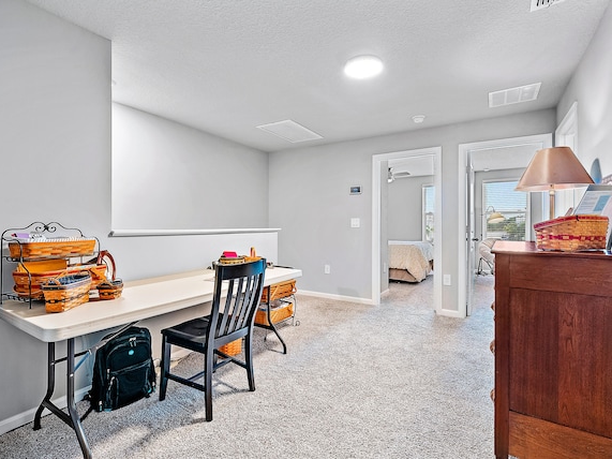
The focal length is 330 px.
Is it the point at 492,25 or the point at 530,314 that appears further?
the point at 492,25

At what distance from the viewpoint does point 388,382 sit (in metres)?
2.28

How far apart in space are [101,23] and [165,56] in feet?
1.41

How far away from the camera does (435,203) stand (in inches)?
157

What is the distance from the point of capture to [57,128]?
1.86 metres

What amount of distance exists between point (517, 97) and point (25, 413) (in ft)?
13.9

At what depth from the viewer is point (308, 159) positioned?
16.2 feet

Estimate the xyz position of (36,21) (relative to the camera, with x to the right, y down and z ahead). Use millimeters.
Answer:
(-1470, -1132, 1778)

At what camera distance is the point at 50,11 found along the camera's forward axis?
182 cm

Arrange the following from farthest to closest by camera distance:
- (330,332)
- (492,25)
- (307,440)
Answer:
(330,332) > (492,25) > (307,440)

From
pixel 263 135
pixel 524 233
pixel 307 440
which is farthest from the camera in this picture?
pixel 524 233

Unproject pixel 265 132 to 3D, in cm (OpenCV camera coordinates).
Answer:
(-51, -121, 415)

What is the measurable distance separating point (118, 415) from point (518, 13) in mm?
3135

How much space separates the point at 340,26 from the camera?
1977 millimetres

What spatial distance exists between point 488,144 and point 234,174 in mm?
3092

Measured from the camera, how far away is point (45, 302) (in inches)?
60.8

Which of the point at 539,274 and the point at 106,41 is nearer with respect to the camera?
the point at 539,274

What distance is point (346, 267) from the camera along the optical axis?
4.64 meters

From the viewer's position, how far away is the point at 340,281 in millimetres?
4699

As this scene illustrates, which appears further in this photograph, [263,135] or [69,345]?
[263,135]

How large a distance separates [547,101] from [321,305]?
3.21 m

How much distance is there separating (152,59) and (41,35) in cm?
67

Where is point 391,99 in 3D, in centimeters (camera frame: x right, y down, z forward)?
(79, -120, 312)
